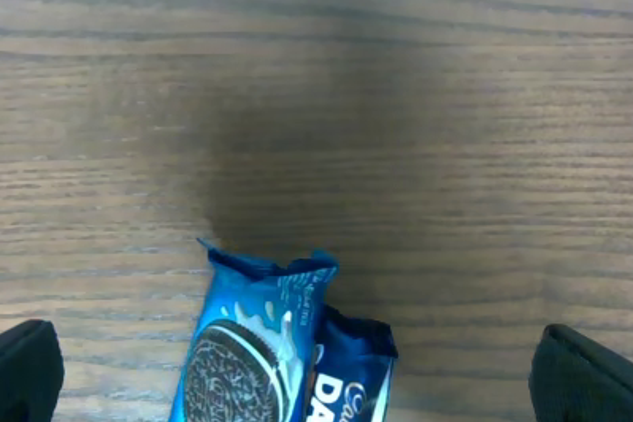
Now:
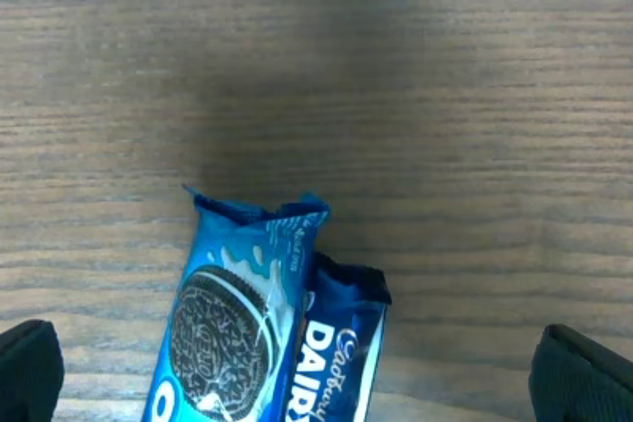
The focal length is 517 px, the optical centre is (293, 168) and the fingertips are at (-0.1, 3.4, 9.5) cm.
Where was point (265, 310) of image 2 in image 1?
[276, 364]
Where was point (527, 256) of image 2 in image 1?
[529, 309]
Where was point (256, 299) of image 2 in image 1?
[267, 353]
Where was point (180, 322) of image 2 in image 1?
[193, 375]
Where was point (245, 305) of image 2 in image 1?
[256, 359]
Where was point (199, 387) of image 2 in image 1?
out of view
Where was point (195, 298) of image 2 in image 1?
[209, 351]
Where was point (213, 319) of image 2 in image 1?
[226, 373]
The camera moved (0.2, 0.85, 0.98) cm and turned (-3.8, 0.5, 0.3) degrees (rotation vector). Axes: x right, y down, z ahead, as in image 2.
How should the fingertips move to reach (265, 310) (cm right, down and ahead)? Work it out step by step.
Match in image 1: (276, 364)
Lens distortion: small
Without the rotation = (276, 364) rotated by (3.8, -0.5, -0.3) degrees = (273, 326)
Parallax in y = 326 - 310 = 16 px
Pixels from centre = 326 - 168 = 158 px
Depth = (focal length · move down - pixels from centre · move ahead) / parallax = (517 · 0.85 - 158 · 0.98) / 16 = (439.45 - 154.84) / 16 = 284.61 / 16 = 17.8 cm
Right of the camera = (x - centre x) · depth / focal length = (265 - 293) · 17.8 / 517 = -1.0 cm
Down from the camera = (y - centre y) · depth / focal length = (310 - 168) · 17.8 / 517 = 4.9 cm
Offset = (right, down, depth) - fingertips = (-1.0, 4.9, 17.8) - (-0.1, 3.4, 9.5) = (-0.9, 1.5, 8.3) cm
Between the fingers? no
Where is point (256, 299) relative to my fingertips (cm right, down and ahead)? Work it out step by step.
Match in image 1: (267, 353)
Lens distortion: small, but the shift is too small to rely on once the turn is undone
Depth by eye ≈ 16.8 cm
Right of the camera = (x - centre x) · depth / focal length = (256 - 293) · 16.8 / 517 = -1.2 cm
Down from the camera = (y - centre y) · depth / focal length = (299 - 168) · 16.8 / 517 = 4.3 cm
Offset = (right, down, depth) - fingertips = (-1.2, 4.3, 16.8) - (-0.1, 3.4, 9.5) = (-1.1, 0.9, 7.3) cm
Between the fingers? no
